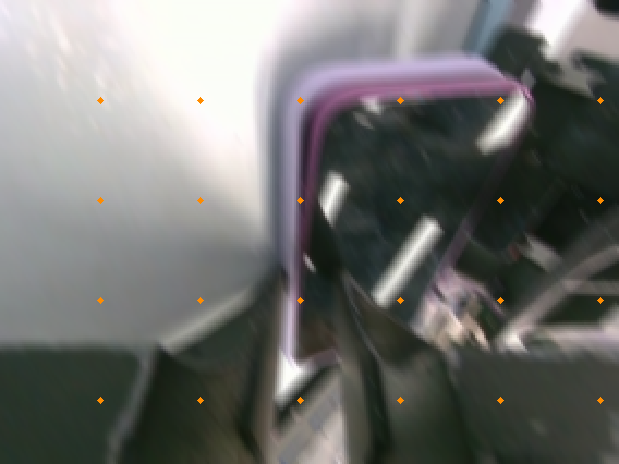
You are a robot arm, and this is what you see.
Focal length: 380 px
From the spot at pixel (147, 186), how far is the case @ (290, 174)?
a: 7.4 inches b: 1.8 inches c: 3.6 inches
b: 1.8 inches
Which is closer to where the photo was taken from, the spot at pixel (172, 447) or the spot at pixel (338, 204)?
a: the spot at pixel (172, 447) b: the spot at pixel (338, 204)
a: the spot at pixel (172, 447)
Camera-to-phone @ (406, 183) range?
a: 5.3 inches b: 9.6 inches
a: 5.3 inches
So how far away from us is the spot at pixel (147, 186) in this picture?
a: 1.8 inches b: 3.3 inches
b: 3.3 inches
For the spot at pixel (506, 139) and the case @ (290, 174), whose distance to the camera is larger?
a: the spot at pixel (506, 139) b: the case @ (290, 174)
a: the spot at pixel (506, 139)
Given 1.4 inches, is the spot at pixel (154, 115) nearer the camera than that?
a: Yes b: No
b: No
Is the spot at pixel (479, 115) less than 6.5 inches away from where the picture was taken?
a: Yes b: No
a: Yes
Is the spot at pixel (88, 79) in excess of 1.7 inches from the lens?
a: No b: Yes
b: Yes
